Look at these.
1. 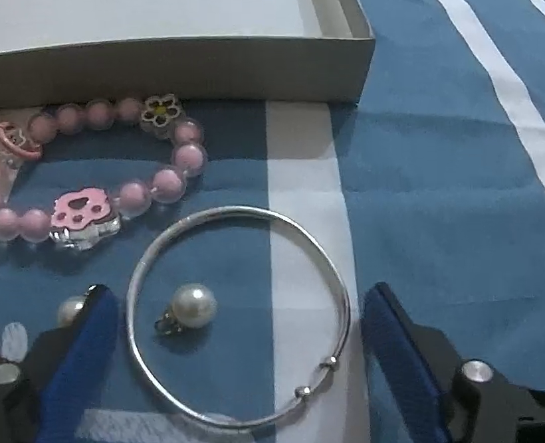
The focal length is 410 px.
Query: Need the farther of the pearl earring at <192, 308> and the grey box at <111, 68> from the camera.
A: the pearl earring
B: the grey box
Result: B
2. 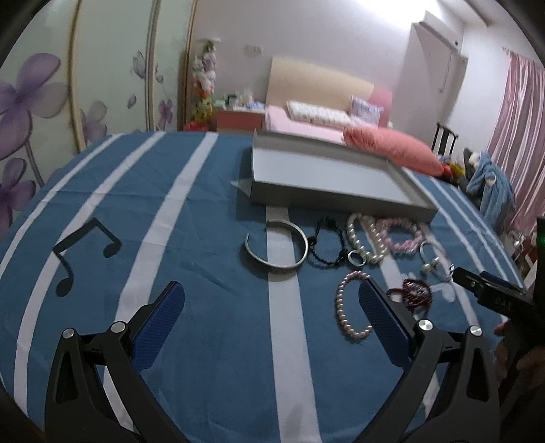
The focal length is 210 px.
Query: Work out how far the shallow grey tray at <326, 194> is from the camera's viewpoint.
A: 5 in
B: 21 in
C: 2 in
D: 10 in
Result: D
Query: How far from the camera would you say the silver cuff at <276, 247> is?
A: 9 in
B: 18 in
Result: A
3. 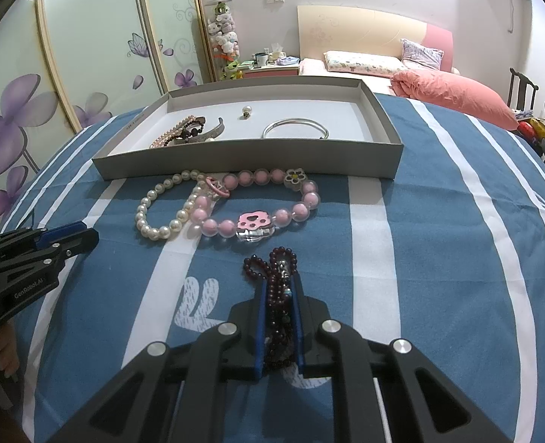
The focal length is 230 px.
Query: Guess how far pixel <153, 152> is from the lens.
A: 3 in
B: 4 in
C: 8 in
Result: C
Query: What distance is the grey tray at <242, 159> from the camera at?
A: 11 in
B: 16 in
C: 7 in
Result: C
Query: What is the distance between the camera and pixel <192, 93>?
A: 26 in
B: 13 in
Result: B
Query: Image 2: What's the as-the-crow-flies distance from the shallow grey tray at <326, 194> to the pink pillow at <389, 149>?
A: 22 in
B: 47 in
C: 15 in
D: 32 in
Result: B
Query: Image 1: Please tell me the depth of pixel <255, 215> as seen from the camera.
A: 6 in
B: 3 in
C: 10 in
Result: A
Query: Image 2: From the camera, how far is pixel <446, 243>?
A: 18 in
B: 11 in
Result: B
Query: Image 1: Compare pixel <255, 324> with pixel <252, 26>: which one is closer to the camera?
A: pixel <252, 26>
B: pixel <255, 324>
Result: B
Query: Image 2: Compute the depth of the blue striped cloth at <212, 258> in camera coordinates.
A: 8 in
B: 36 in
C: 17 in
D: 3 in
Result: A
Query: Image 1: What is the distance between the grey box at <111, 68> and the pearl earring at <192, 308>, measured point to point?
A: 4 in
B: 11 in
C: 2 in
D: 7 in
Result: A
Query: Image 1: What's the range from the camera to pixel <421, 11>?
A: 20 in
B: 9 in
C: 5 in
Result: B
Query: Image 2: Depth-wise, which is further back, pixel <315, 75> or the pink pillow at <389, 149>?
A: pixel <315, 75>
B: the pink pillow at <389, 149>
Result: A
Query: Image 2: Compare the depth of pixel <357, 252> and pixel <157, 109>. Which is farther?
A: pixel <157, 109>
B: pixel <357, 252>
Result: A
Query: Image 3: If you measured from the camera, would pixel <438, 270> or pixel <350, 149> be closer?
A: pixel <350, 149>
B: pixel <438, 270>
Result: B
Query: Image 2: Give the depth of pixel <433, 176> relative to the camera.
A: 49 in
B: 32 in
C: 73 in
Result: A
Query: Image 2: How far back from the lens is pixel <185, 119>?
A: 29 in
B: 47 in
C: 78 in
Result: C
